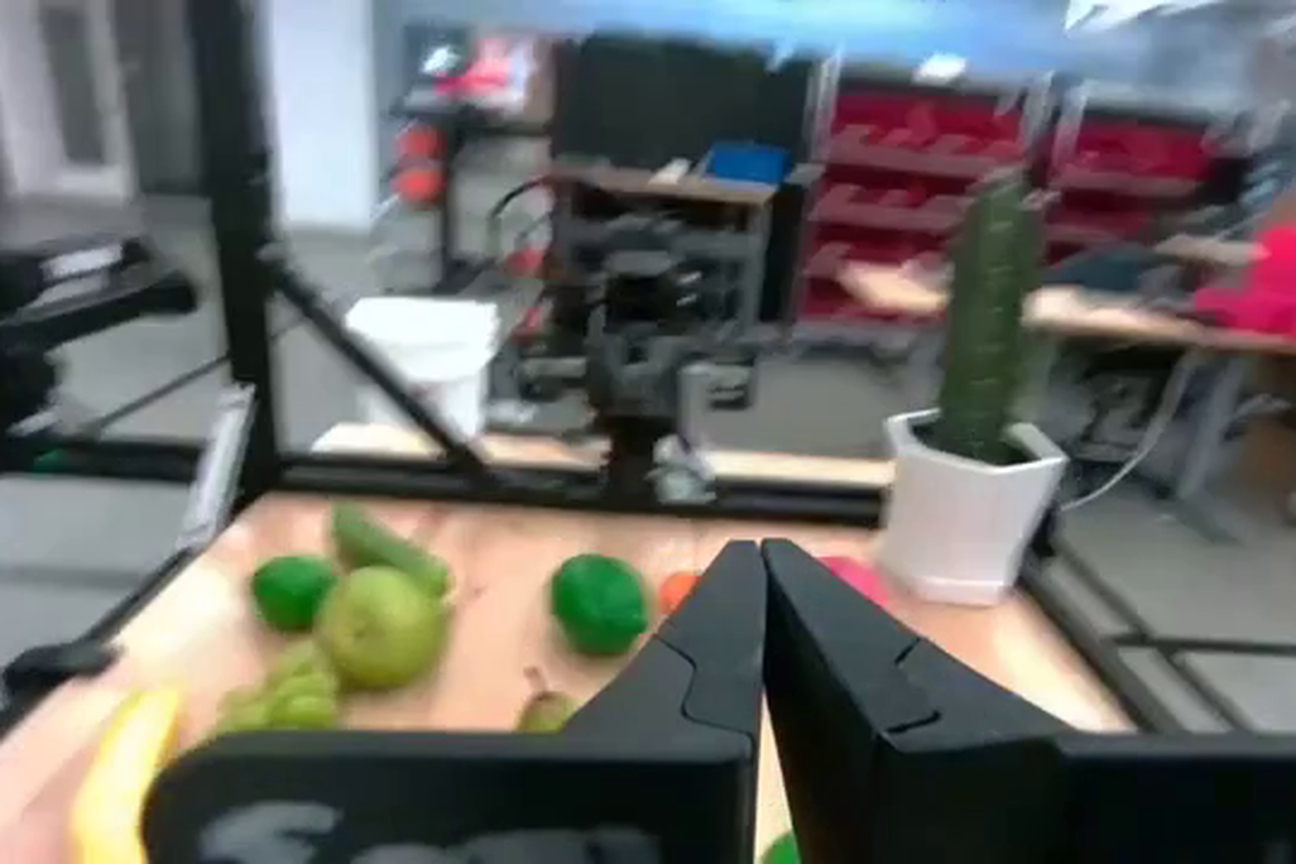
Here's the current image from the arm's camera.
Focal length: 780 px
> Once the photo is flipped left to right, which side of the frame holds the lime at [296, 579], left or right?
right
> Suppose you stand behind the camera facing the same way. Which shoulder, left or right, is the green apple at [380, 625] closer to?
left
